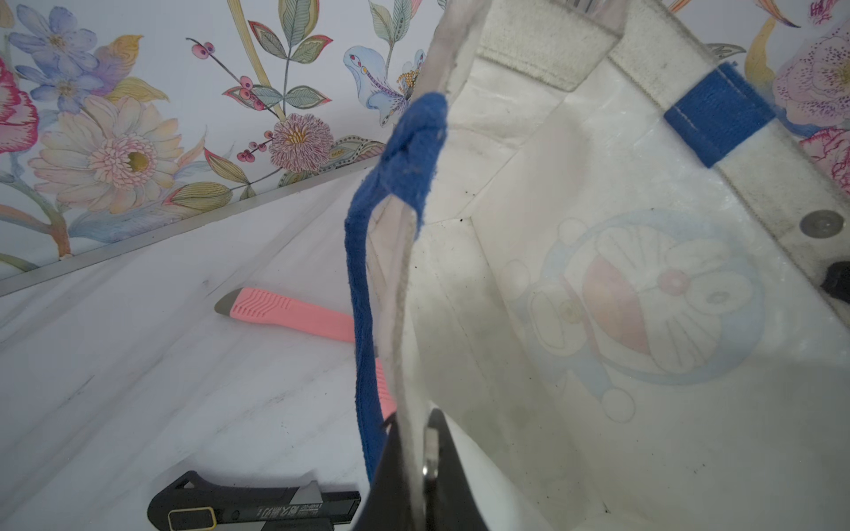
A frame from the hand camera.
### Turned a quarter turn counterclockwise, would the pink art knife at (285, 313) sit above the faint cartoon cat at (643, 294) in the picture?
no

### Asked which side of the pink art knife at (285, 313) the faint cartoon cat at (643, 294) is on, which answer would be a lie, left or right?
left

